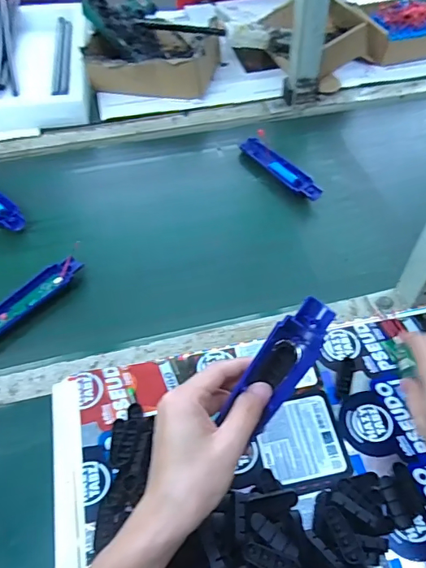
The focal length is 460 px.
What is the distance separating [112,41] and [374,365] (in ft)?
2.365

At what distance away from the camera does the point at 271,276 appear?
0.617 m

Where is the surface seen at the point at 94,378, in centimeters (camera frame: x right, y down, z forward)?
(-12.6, 10.2, 49.8)

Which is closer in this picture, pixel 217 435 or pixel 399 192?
pixel 217 435

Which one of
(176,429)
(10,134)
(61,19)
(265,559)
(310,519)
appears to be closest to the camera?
(176,429)

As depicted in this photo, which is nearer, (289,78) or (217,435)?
(217,435)

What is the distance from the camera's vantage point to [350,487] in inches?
15.97

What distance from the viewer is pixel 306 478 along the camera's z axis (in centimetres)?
43.0

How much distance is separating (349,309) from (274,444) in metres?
0.205

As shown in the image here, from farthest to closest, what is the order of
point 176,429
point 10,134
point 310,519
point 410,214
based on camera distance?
point 10,134 > point 410,214 > point 310,519 > point 176,429

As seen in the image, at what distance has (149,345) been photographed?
0.545m

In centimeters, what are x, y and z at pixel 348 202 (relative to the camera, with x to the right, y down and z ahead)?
(20.5, -12.1, 69.8)

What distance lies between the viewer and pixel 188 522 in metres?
0.296

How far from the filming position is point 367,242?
2.103ft

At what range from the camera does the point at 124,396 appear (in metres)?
0.489

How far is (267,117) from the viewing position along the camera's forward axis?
0.831 metres

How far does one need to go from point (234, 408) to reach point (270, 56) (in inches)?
30.89

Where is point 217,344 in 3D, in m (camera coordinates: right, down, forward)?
(0.006, 0.072, 0.538)

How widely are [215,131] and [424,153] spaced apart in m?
0.346

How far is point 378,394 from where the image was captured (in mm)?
483

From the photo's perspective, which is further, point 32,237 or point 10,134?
point 10,134

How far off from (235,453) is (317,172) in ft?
1.787

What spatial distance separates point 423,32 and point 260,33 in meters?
0.312
